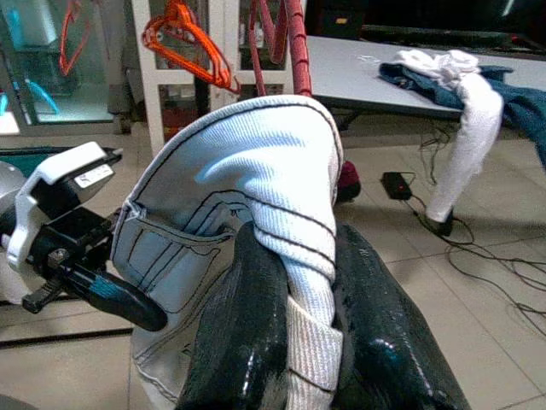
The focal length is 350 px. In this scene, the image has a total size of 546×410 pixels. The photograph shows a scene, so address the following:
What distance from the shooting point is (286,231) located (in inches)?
2.63

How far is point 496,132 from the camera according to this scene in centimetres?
74.9

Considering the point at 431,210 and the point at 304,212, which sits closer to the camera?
the point at 304,212

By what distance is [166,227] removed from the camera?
0.390 feet

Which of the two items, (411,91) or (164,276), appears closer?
(164,276)

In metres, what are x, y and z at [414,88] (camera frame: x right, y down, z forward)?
(0.338, -0.268, 0.828)

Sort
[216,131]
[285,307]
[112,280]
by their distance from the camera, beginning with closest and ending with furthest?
[285,307] < [216,131] < [112,280]

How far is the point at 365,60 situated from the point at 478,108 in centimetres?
41.0

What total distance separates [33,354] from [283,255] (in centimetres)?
119.4

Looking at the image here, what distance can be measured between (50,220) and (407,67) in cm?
84.8

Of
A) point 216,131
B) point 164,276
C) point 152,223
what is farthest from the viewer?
point 164,276

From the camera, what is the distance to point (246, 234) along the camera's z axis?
0.076 m

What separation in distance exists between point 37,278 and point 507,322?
1268mm

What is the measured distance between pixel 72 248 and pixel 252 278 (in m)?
0.228

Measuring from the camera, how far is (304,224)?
0.220ft

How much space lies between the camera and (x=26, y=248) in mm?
252

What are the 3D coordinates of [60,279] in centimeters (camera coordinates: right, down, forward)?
(-15.3, 5.7, 24.6)

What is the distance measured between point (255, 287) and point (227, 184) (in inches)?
1.32

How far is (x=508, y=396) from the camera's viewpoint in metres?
0.918

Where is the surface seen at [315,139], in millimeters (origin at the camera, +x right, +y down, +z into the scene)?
(10, -14, 79)

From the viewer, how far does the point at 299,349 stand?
61 millimetres

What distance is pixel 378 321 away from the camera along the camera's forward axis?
2.39 inches

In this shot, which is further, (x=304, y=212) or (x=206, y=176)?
(x=206, y=176)
